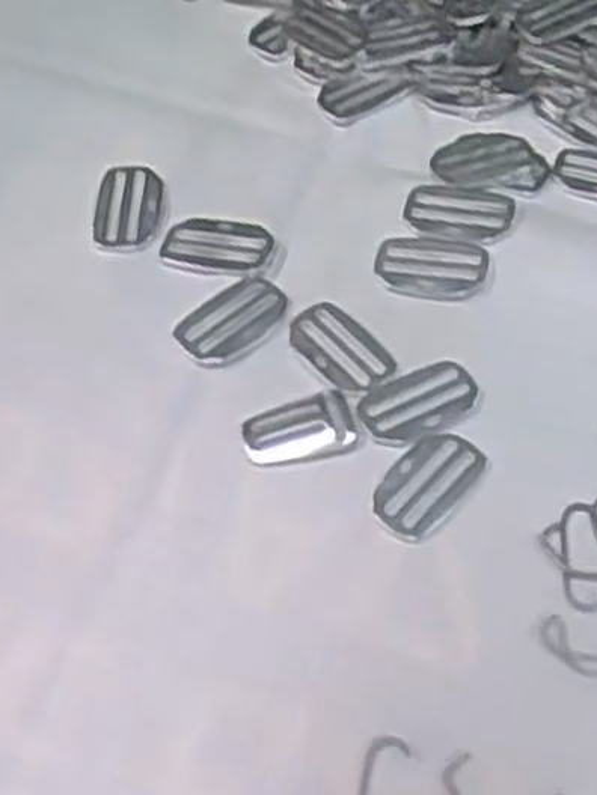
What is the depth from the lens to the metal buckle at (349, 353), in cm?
46.1
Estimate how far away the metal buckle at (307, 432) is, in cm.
43.7
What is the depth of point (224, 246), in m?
0.483
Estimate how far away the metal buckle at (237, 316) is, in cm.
46.2
